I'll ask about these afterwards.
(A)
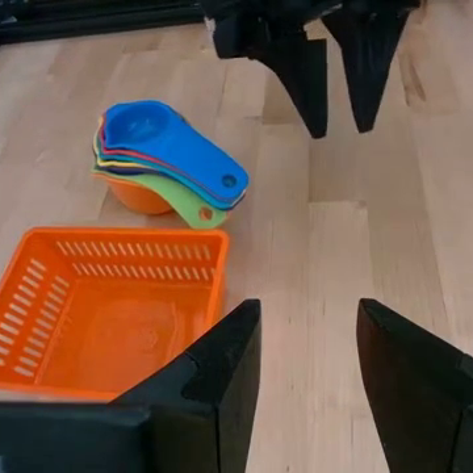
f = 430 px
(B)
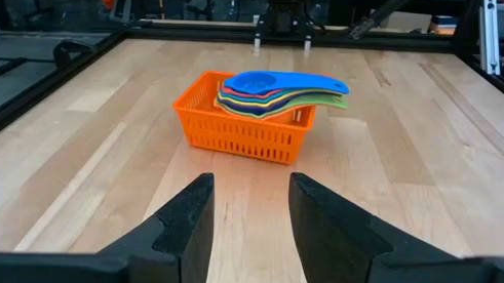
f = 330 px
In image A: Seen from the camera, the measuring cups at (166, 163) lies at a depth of 313 millimetres.
